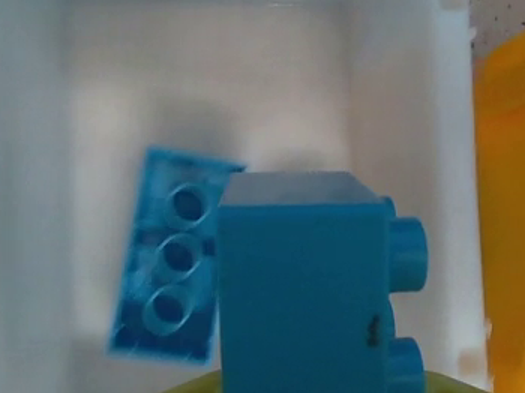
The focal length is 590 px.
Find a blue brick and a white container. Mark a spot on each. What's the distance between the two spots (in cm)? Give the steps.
Blue brick: at (165, 318), depth ≈ 17.7 cm
White container: at (255, 5), depth ≈ 20.9 cm
Gap in the image plane ≈ 10.8 cm
Depth gap = 20.9 − 17.7 = 3.2 cm
Total distance = √(gap in the image plane² + depth gap²) = √(10.8² + 3.2²) = 11.3 cm
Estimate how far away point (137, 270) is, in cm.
17.6
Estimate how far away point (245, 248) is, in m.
0.060
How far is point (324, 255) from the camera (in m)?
0.061
